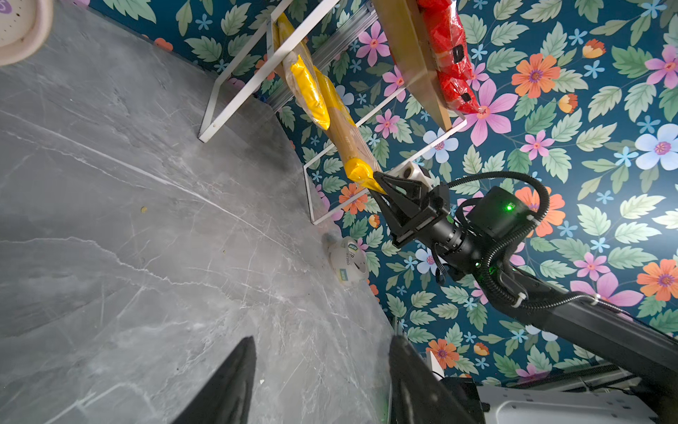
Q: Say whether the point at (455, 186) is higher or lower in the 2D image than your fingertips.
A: higher
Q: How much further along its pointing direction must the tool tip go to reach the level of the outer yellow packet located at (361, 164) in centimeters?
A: 25.9
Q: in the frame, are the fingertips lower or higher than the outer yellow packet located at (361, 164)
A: lower
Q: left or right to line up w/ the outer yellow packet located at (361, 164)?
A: right
